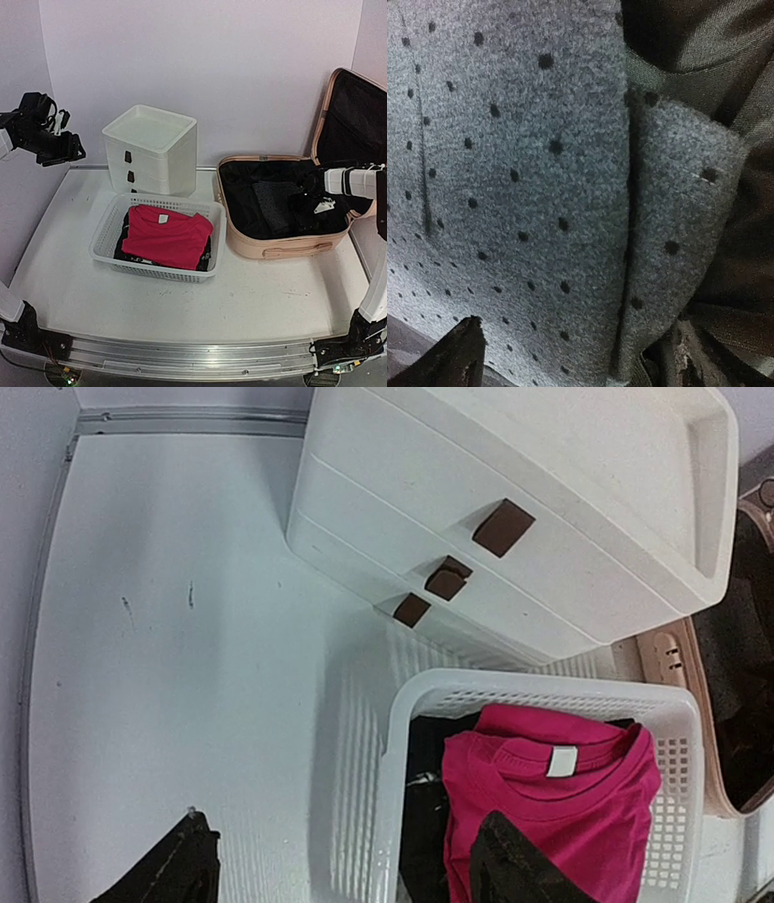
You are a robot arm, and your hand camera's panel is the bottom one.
Where does the red shirt seen at (554, 805) sit laterally compared with the fingertips?
1: 17.5 cm to the left
2: 17.5 cm to the right
2
As viewed from the wrist camera, by how much is the white drawer box seen at (529, 476) above or below the gripper's line?
1: 6.3 cm down
2: 6.3 cm up
2
how far ahead along the gripper direction is the red shirt seen at (554, 805)
1: 8.3 cm
2: 15.9 cm
3: 4.3 cm
2
If the gripper moves 7 cm in the direction it points, is it still short of the white drawer box seen at (529, 476), or not?
1: Yes
2: No
1
If you want to line up with the white drawer box seen at (529, 476), is it a left or a right move?
1: left
2: right
2
